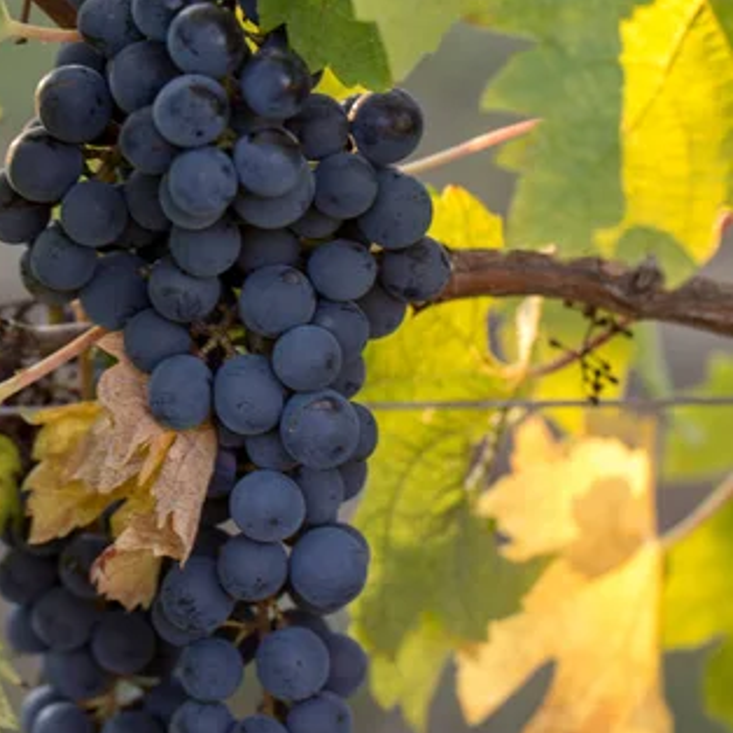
Q: Determine whether the yellowing grape leaf seen at 433,482 is positioned at a distance of less than 40 in from the camera. True or false?
A: True.
Q: In this picture, how far from the camera is the bunch of grapes seen at 232,344?
A: Approximately 17.1 in.
Q: How far is the single grape seen at 248,395 from me, looking through this camera?
A: Approximately 16.6 in.
Q: Can you tell how far the spot at 608,96 is from the camera?
A: Approximately 15.6 in.
